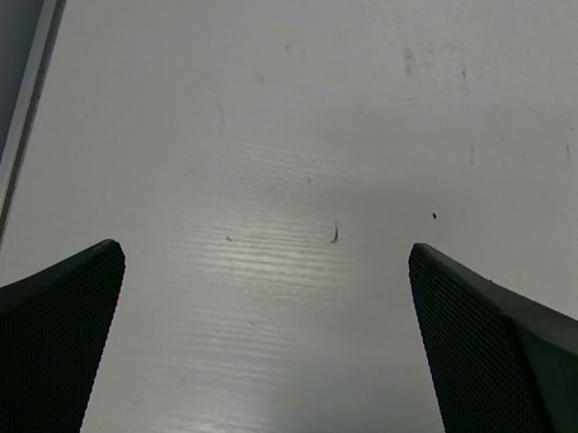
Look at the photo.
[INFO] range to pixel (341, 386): 30.7 cm.
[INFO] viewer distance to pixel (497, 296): 10.3 cm.
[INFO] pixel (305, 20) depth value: 35.6 cm.
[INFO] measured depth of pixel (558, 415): 7.2 cm.
